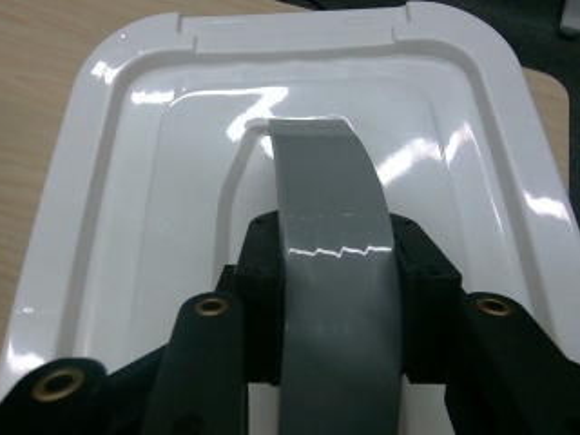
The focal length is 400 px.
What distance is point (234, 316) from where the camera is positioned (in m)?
0.07

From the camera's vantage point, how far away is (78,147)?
0.493 ft

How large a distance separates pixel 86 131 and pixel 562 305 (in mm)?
169

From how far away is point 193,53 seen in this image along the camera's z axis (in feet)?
0.55

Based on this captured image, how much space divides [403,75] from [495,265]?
0.09 meters

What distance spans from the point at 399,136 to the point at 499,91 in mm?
38

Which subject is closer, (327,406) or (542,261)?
(327,406)

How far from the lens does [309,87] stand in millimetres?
165

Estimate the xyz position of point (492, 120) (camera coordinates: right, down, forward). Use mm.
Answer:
(71, -34, 137)

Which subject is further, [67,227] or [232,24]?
[232,24]

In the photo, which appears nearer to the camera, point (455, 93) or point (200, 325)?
point (200, 325)

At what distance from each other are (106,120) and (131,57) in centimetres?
3.2

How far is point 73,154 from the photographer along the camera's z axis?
0.15m

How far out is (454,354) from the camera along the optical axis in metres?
0.07

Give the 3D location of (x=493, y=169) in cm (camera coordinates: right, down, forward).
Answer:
(7.0, -1.6, 13.3)

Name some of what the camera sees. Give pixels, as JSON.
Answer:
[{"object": "lid", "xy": [185, 182]}]

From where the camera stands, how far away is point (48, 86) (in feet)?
1.00

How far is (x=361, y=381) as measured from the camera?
72 mm
